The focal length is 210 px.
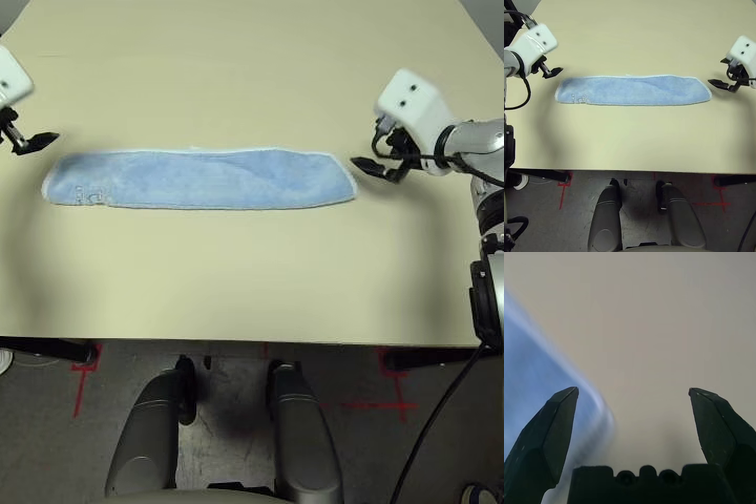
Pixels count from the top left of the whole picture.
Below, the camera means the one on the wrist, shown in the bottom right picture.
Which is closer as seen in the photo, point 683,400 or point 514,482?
point 514,482

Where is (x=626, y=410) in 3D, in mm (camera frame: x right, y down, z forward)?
(-4, 32, 210)

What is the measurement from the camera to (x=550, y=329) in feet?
0.723

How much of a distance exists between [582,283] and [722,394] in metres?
0.229

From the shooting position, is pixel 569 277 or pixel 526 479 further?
pixel 569 277

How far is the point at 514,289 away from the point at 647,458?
0.765 ft

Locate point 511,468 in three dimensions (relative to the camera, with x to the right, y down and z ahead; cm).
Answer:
(-3.9, 3.0, 6.5)

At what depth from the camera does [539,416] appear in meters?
0.088

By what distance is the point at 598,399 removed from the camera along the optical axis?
20.3cm

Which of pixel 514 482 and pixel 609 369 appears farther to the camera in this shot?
pixel 609 369

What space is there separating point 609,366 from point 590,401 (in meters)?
0.047

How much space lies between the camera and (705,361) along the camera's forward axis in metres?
0.285

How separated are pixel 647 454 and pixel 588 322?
0.160 metres

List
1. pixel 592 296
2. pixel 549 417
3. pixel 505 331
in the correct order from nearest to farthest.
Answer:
pixel 549 417
pixel 505 331
pixel 592 296

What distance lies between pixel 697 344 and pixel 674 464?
0.167 m

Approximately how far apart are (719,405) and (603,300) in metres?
0.220

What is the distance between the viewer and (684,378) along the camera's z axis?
0.257 metres

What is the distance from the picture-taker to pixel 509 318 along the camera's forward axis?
0.201 meters

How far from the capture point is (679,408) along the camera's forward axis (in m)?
0.235

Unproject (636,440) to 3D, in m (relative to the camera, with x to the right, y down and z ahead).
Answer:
(0.006, 0.059, 0.200)

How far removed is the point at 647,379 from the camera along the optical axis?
0.237m

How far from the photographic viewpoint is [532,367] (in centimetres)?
18.6

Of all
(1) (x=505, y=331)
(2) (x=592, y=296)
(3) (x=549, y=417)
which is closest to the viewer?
(3) (x=549, y=417)
